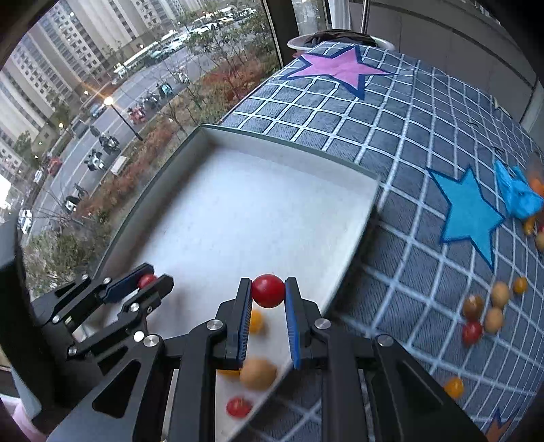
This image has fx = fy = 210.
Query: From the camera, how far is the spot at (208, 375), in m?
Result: 0.052
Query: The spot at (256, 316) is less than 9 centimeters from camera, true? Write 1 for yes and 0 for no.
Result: 0
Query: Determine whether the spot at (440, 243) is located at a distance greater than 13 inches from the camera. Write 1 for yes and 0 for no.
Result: 0
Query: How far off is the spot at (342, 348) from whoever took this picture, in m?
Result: 0.062
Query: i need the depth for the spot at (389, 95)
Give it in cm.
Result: 22.8
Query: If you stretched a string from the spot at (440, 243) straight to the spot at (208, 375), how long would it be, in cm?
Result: 20.4
